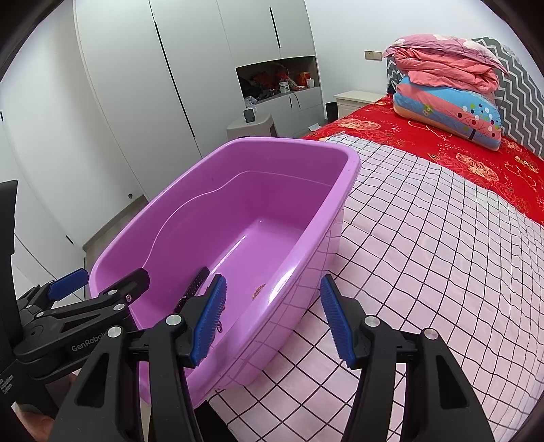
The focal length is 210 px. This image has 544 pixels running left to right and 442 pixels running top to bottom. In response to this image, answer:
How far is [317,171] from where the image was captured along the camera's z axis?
0.304m

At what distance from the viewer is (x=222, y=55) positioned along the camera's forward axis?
3.576 ft

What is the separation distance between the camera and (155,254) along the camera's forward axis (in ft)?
0.965

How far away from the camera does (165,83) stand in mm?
971

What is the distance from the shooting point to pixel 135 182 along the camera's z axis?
5.298ft

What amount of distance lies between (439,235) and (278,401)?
42.5cm

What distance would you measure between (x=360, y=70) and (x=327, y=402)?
7.436 ft

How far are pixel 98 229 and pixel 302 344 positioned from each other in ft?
7.135

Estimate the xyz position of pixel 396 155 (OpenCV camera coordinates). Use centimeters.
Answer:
(40.7, -25.2, 57.0)

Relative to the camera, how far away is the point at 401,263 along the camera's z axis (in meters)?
0.324

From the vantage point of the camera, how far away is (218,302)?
106 millimetres

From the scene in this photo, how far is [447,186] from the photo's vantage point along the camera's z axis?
428 millimetres

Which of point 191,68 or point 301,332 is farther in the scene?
point 191,68

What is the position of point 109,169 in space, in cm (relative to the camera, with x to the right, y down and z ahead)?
(-146.3, -56.1, 138.1)

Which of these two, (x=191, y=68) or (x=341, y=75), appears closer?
(x=191, y=68)

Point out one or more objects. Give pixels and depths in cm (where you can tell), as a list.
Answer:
- pink checked sheet (425,255): 31.9 cm
- watch strap (196,289): 36.0 cm
- red bedspread (459,160)

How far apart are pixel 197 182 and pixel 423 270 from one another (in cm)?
42.7
